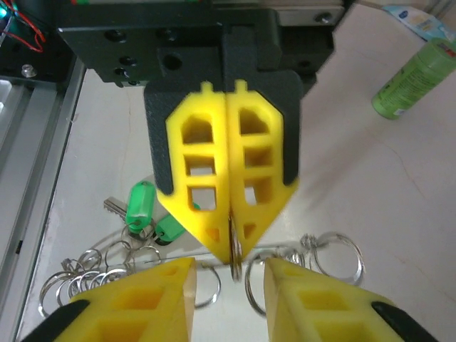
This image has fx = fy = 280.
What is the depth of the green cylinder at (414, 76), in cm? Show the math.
Actual span: about 4.6 cm
Edges: (404, 65), (428, 90)
Apparent span = sqrt((428 - 404)^2 + (90 - 65)^2) = 35 px
Depth = focal length * actual span / apparent span = 280 * 4.6 / 35 = 36.8 cm
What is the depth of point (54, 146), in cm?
26.3
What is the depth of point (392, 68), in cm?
50.2
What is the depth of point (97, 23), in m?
0.086
